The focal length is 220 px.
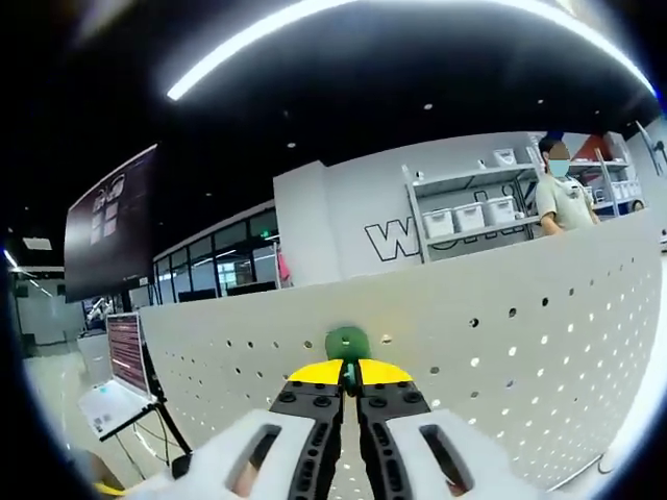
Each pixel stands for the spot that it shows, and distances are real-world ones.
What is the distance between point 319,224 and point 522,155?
115.88 inches

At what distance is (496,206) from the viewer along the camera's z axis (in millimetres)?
1748

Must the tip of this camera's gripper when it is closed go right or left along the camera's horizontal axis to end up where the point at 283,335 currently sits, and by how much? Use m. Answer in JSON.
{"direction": "left", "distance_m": 0.053}

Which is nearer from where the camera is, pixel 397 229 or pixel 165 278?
pixel 397 229

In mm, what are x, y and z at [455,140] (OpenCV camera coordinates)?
(1449, -1532, 2347)

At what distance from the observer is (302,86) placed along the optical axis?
1.543 m

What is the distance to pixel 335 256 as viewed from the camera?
101.51 inches

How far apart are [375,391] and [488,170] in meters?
2.398

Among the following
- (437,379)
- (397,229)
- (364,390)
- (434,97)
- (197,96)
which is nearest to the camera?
(364,390)

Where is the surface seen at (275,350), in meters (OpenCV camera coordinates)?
(-0.049, 0.066, 0.140)

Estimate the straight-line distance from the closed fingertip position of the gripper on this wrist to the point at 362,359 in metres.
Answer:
0.018

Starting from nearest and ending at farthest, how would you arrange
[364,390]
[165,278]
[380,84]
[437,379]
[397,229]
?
[364,390], [437,379], [380,84], [397,229], [165,278]

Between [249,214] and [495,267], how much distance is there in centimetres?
396.6

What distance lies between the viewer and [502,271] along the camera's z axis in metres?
0.100

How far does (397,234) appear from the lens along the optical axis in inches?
100.40

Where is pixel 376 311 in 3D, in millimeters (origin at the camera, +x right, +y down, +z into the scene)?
(17, 31, 121)

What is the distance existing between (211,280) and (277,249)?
2.058 m

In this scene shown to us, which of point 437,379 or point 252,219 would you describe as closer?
point 437,379

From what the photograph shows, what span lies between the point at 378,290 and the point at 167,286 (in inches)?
244.51

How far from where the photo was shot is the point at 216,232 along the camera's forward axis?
3.863 meters

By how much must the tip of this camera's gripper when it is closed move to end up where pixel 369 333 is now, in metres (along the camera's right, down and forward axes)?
(0.002, -0.011, -0.006)

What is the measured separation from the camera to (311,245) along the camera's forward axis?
8.648ft

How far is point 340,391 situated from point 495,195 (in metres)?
2.992

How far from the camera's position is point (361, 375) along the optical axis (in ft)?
0.302

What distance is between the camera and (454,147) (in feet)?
7.716

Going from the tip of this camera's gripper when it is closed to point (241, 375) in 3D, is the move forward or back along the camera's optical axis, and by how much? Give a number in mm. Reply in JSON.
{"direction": "forward", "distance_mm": 25}

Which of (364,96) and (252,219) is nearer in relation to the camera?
(364,96)
